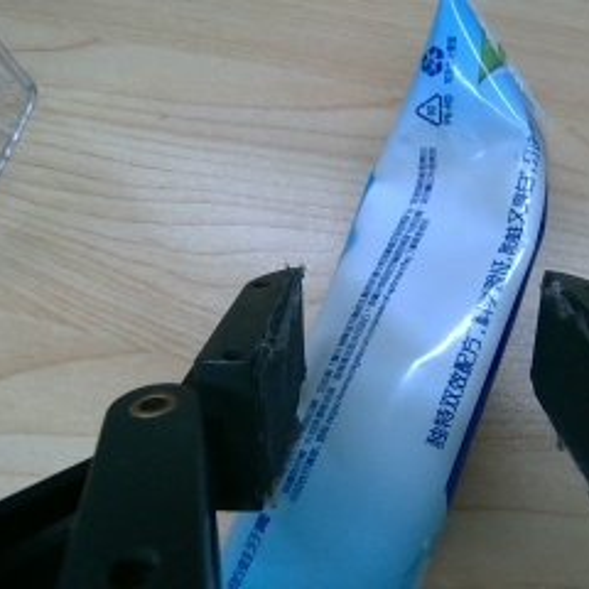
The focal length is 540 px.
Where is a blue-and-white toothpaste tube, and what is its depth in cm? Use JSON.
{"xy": [406, 347], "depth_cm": 10.3}
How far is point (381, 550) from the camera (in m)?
0.091
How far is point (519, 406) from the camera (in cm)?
13.2
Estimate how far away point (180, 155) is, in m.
0.162
